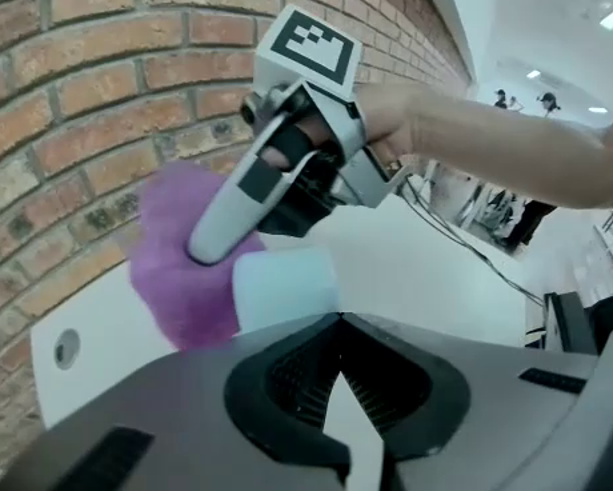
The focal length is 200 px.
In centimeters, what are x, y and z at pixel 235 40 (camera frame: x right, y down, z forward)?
(-13.2, -32.6, 22.8)

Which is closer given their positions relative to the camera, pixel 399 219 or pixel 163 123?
pixel 163 123

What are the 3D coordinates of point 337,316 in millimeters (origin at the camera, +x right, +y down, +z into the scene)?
(16, 38, 105)

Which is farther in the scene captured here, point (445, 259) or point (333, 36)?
point (445, 259)

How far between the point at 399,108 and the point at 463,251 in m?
0.38

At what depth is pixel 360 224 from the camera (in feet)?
1.35

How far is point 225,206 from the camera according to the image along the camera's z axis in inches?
4.50

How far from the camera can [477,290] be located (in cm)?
30.4

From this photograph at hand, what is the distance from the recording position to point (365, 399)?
0.312ft

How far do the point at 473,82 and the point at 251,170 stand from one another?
4.29 m

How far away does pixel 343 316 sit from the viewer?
0.10 meters

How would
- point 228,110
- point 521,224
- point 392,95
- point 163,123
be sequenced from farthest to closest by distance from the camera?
point 521,224 > point 228,110 > point 163,123 > point 392,95

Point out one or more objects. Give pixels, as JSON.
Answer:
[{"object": "fan", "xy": [285, 284]}]

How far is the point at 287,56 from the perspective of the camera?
0.09 metres

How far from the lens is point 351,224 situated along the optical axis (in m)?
0.41

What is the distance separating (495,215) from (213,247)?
2.66m

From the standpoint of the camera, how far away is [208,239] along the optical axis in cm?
12.0

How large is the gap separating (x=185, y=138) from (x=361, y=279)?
0.38m
